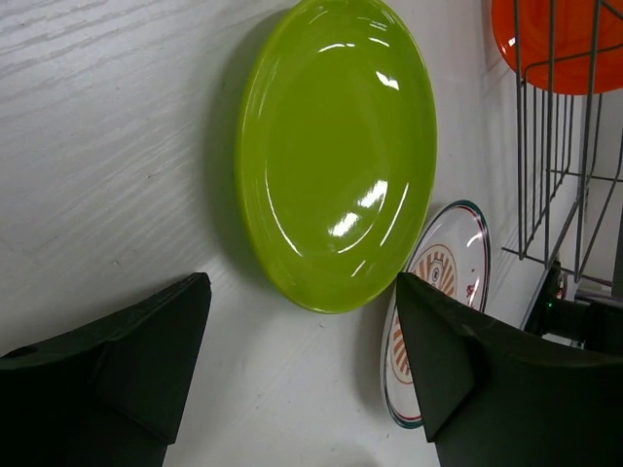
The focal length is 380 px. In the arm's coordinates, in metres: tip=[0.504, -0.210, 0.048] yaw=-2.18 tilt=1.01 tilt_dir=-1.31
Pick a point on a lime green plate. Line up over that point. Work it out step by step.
Lime green plate: pixel (338, 128)
Where the gripper would land: (272, 272)
Error right in the picture ≈ 0.049 m
Error up in the picture ≈ 0.062 m
Picture right, in the arm's axes = (cos(yaw), sin(yaw)) = (cos(-2.18), sin(-2.18)) = (-0.572, -0.820)
Picture up, in the arm's axes = (-sin(yaw), cos(yaw)) = (0.820, -0.572)
Move = error right × picture right + error up × picture up = 0.049 × (-0.572, -0.820) + 0.062 × (0.820, -0.572) = (0.023, -0.076) m
Target = tip + move = (0.504, -0.210) + (0.023, -0.076) = (0.527, -0.286) m
Length of the move = √(0.023² + (-0.076)²) = 0.079 m
Lined up to begin with (within 0.02 m)? 0.079 ≥ 0.02, so no
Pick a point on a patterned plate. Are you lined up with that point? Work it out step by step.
Patterned plate: pixel (451, 258)
Where the gripper would land: (272, 272)
Error right in the picture ≈ 0.199 m
Error up in the picture ≈ -0.030 m (as if seen from straight overhead; perspective puts the point's pixel above the landing spot)
Picture right, in the arm's axes = (cos(yaw), sin(yaw)) = (cos(-2.18), sin(-2.18)) = (-0.572, -0.820)
Picture up, in the arm's axes = (-sin(yaw), cos(yaw)) = (0.820, -0.572)
Move = error right × picture right + error up × picture up = 0.199 × (-0.572, -0.820) + (-0.030) × (0.820, -0.572) = (-0.138, -0.146) m
Target = tip + move = (0.504, -0.210) + (-0.138, -0.146) = (0.366, -0.356) m
Length of the move = √((-0.138)² + (-0.146)²) = 0.201 m
Lined up (within 0.02 m)? 0.201 ≥ 0.02, so no
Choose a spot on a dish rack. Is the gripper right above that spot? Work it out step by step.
Dish rack: pixel (535, 165)
Where the gripper would land: (272, 272)
Error right in the picture ≈ 0.438 m
Error up in the picture ≈ 0.045 m
Picture right, in the arm's axes = (cos(yaw), sin(yaw)) = (cos(-2.18), sin(-2.18)) = (-0.572, -0.820)
Picture up, in the arm's axes = (-sin(yaw), cos(yaw)) = (0.820, -0.572)
Move = error right × picture right + error up × picture up = 0.438 × (-0.572, -0.820) + 0.045 × (0.820, -0.572) = (-0.214, -0.385) m
Target = tip + move = (0.504, -0.210) + (-0.214, -0.385) = (0.290, -0.595) m
Length of the move = √((-0.214)² + (-0.385)²) = 0.440 m
Lined up (within 0.02 m)? 0.440 ≥ 0.02, so no
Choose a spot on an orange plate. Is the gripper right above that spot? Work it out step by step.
Orange plate: pixel (537, 49)
Where the gripper would land: (272, 272)
Error right in the picture ≈ 0.252 m
Error up in the picture ≈ 0.135 m
Picture right, in the arm's axes = (cos(yaw), sin(yaw)) = (cos(-2.18), sin(-2.18)) = (-0.572, -0.820)
Picture up, in the arm's axes = (-sin(yaw), cos(yaw)) = (0.820, -0.572)
Move = error right × picture right + error up × picture up = 0.252 × (-0.572, -0.820) + 0.135 × (0.820, -0.572) = (-0.033, -0.284) m
Target = tip + move = (0.504, -0.210) + (-0.033, -0.284) = (0.471, -0.494) m
Length of the move = √((-0.033)² + (-0.284)²) = 0.286 m
Lined up (within 0.02 m)? 0.286 ≥ 0.02, so no
